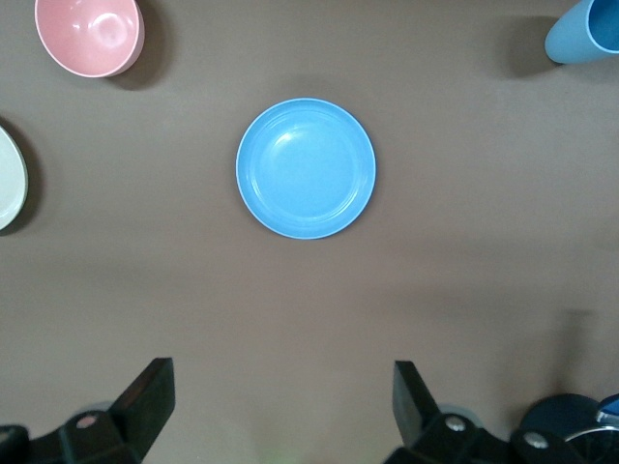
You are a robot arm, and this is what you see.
**If a hook dragged the blue cup horizontally until it reached the nearer side edge of the picture, would it move left or right?**
right

**Turning the image 90 degrees clockwise, in which half would the blue cup land, bottom or top?**
bottom

**After spinning the image a full circle, would the pink bowl at pixel (x=93, y=38) lie right or left of centre?**
left

**Someone directly in front of the camera, looking back at it, wants to face the pink bowl at pixel (x=93, y=38). Should they turn left or right?**
right

